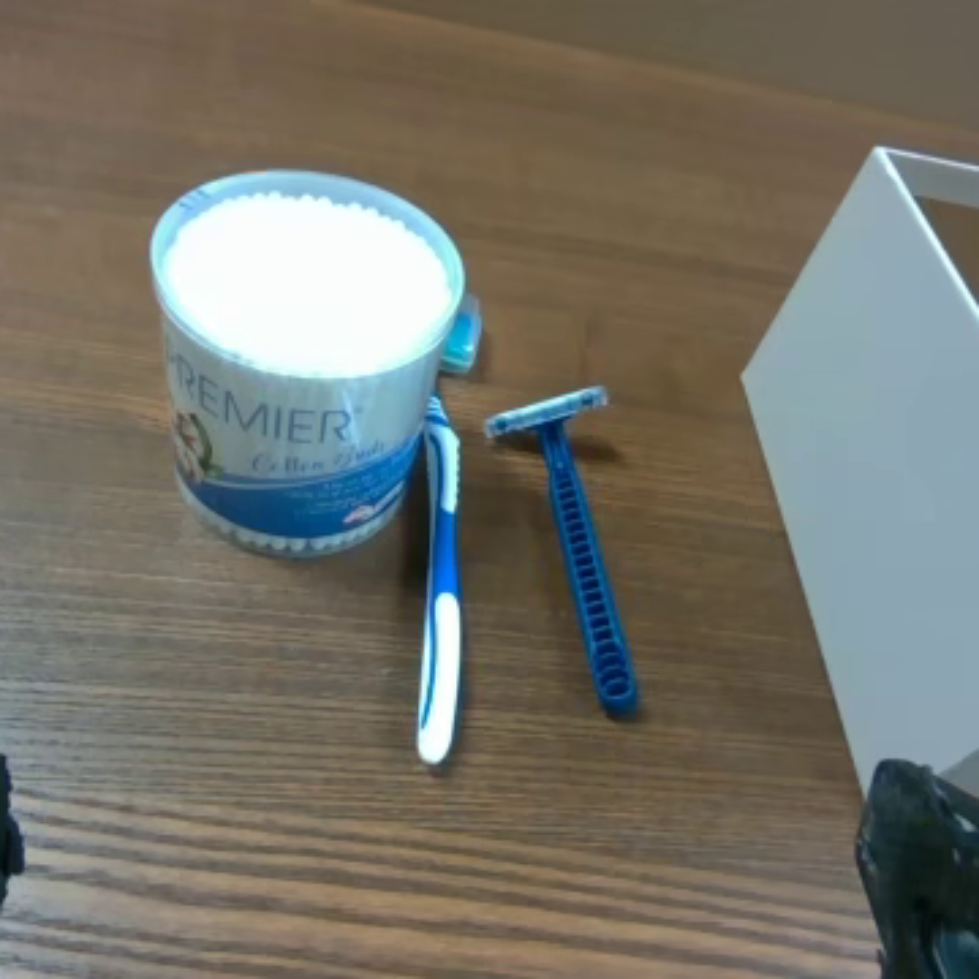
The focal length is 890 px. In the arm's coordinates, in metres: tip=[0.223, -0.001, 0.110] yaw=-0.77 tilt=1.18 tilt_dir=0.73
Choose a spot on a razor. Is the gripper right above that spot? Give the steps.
Razor: pixel (583, 556)
Where the gripper would land: below the image
Offset right in the image ≈ 0.063 m
Offset up in the image ≈ 0.127 m
Image right, in the arm's axes = (cos(yaw), sin(yaw)) = (cos(-0.77), sin(-0.77)) = (0.718, -0.696)
Image up, in the arm's axes = (-sin(yaw), cos(yaw)) = (0.696, 0.718)
Move = offset right · image right + offset up · image up = 0.063 · (0.718, -0.696) + 0.127 · (0.696, 0.718) = (0.134, 0.047) m
Goal = tip + move = (0.223, -0.001) + (0.134, 0.047) = (0.357, 0.046) m
Length of the move = √(0.134² + 0.047²) = 0.142 m
Lined up (within 0.02 m)? 0.142 ≥ 0.02, so no
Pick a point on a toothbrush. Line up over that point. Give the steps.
Toothbrush: pixel (441, 613)
Where the gripper would land: below the image
Offset right in the image ≈ 0.018 m
Offset up in the image ≈ 0.099 m
Image right, in the arm's axes = (cos(yaw), sin(yaw)) = (cos(-0.77), sin(-0.77)) = (0.718, -0.696)
Image up, in the arm's axes = (-sin(yaw), cos(yaw)) = (0.696, 0.718)
Move = offset right · image right + offset up · image up = 0.018 · (0.718, -0.696) + 0.099 · (0.696, 0.718) = (0.082, 0.059) m
Goal = tip + move = (0.223, -0.001) + (0.082, 0.059) = (0.305, 0.058) m
Length of the move = √(0.082² + 0.059²) = 0.101 m
Lined up to begin with (within 0.02 m)? 0.101 ≥ 0.02, so no
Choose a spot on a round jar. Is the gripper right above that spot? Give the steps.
Round jar: pixel (297, 368)
Where the gripper would land: below the image
Offset right in the image ≈ -0.026 m
Offset up in the image ≈ 0.119 m
Image right, in the arm's axes = (cos(yaw), sin(yaw)) = (cos(-0.77), sin(-0.77)) = (0.718, -0.696)
Image up, in the arm's axes = (-sin(yaw), cos(yaw)) = (0.696, 0.718)
Move = offset right · image right + offset up · image up = -0.026 · (0.718, -0.696) + 0.119 · (0.696, 0.718) = (0.064, 0.104) m
Goal = tip + move = (0.223, -0.001) + (0.064, 0.104) = (0.287, 0.103) m
Length of the move = √(0.064² + 0.104²) = 0.122 m
Lined up (within 0.02 m)? 0.122 ≥ 0.02, so no
